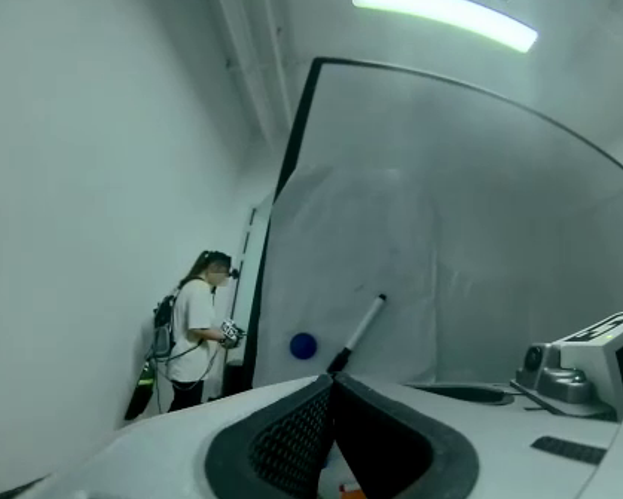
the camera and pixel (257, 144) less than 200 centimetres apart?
No

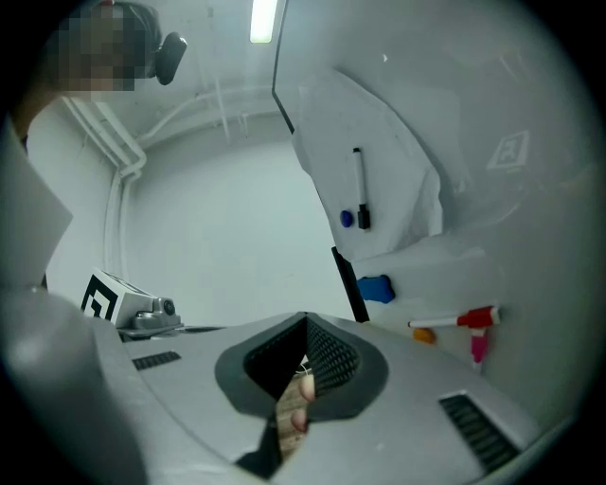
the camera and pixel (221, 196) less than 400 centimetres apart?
Yes

